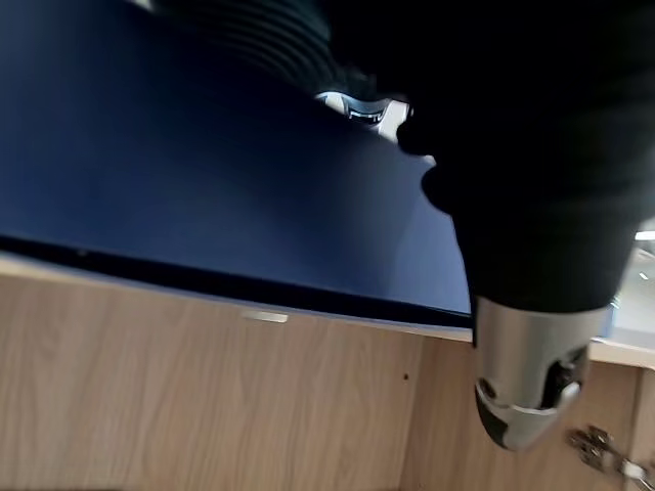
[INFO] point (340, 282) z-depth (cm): 9.6
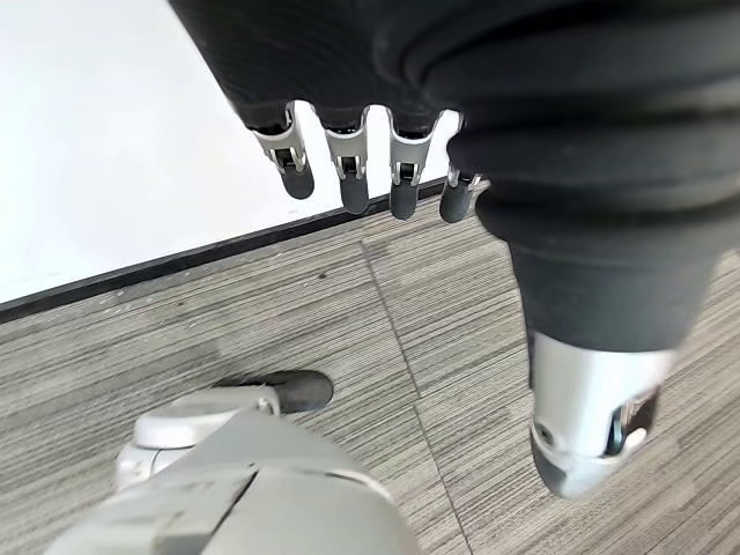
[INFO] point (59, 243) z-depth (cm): 44.8
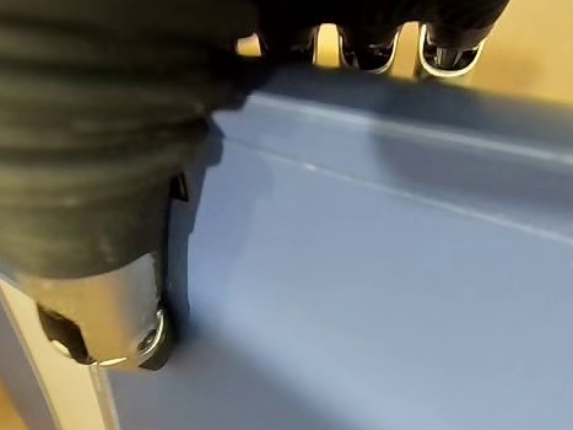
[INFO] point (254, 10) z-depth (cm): 6.8
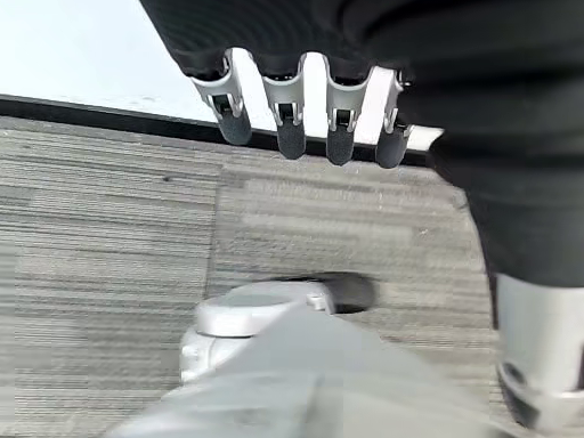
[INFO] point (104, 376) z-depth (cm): 53.2
